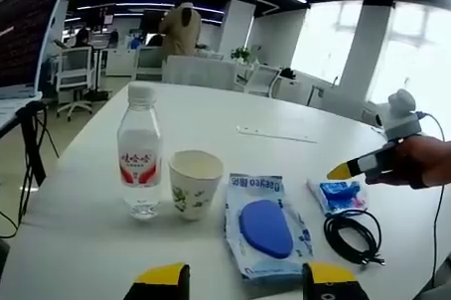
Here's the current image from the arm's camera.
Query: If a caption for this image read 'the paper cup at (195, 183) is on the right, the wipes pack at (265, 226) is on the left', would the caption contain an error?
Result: yes
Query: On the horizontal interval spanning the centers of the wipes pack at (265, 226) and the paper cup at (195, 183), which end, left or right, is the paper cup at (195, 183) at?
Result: left
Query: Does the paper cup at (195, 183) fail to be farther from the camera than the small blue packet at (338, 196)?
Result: yes
